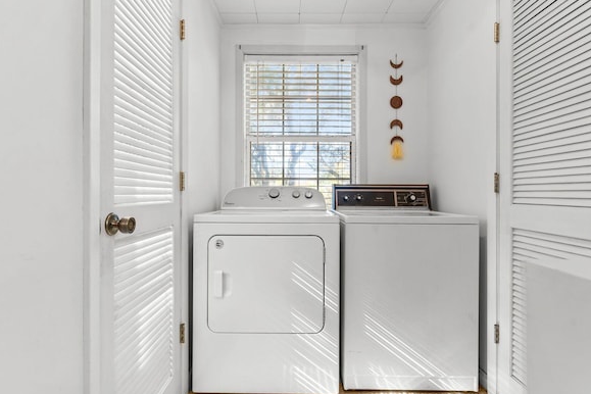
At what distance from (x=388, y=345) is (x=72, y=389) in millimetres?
1486

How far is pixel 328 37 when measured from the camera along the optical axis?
2859 mm

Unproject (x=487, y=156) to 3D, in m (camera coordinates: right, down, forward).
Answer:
(1.00, -0.21, 2.00)

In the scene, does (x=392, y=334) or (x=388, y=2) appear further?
(x=388, y=2)

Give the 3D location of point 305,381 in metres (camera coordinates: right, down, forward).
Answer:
(0.05, 0.92, 1.93)

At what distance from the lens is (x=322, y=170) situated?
297 cm

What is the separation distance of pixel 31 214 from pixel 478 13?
2.28m

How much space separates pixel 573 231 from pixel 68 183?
5.37 feet

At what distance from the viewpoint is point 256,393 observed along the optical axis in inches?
75.9

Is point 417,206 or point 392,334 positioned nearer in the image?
point 392,334

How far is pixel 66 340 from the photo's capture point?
87cm

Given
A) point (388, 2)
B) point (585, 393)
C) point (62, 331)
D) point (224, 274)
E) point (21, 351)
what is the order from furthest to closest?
point (388, 2) → point (224, 274) → point (62, 331) → point (21, 351) → point (585, 393)

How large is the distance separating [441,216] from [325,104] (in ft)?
4.48

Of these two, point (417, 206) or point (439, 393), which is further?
point (417, 206)

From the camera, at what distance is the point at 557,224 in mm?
1491

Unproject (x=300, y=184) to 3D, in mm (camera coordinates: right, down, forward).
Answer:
(39, -99, 2947)

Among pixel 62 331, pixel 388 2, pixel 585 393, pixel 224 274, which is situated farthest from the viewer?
pixel 388 2

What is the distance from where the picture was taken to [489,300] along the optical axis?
6.47ft

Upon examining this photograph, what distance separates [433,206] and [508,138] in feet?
3.37

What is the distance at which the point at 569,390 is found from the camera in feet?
1.81

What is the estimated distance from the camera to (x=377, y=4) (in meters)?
2.56

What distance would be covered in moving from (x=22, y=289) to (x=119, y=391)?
1.90ft

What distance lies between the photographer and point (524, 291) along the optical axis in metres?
1.69
